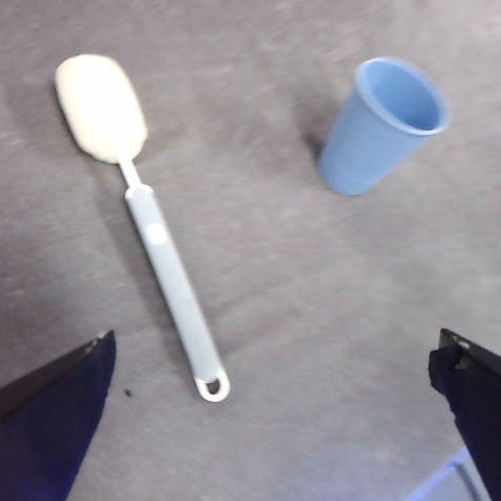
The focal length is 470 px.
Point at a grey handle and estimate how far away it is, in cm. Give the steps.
Position in the image: (140, 197)
Edges: (137, 185), (219, 400)
Size in pixels = √((219 − 137)² + (400 − 185)²) = 230 px
Actual size ≈ 16.6 cm
Depth = focal length × actual size ÷ size in pixels = 470 × 16.6 ÷ 230 = 33.9 cm
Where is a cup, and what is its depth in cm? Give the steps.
Position in the image: (400, 96)
Edges: (318, 163), (426, 77)
Size in pixels = √((426 − 318)² + (163 − 77)²) = 138 px
Actual size ≈ 11.8 cm
Depth = focal length × actual size ÷ size in pixels = 470 × 11.8 ÷ 138 = 40.2 cm
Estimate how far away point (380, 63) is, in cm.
39.9
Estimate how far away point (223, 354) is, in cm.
33.7
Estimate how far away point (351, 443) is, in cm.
33.8
